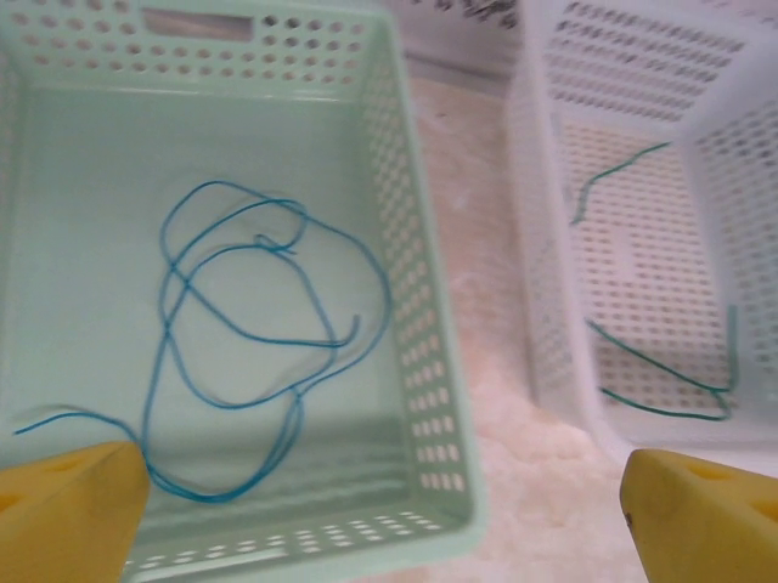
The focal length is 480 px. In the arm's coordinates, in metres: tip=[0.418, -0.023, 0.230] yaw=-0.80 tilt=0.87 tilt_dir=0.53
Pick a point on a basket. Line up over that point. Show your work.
Basket: pixel (130, 103)
Where the gripper would land: (287, 482)
Offset right in the picture ≈ -0.132 m
Offset up in the picture ≈ 0.251 m
Picture right, in the arm's axes = (cos(yaw), sin(yaw)) = (cos(-0.80), sin(-0.80)) = (0.697, -0.717)
Picture up, in the arm's axes = (-sin(yaw), cos(yaw)) = (0.717, 0.697)
Move = offset right × picture right + offset up × picture up = -0.132 × (0.697, -0.717) + 0.251 × (0.717, 0.697) = (0.088, 0.270) m
New position = tip + move = (0.418, -0.023) + (0.088, 0.270) = (0.506, 0.247) m
Length of the move = √(0.088² + 0.270²) = 0.284 m
Lined up already (within 0.02 m)? 0.284 ≥ 0.02, so no
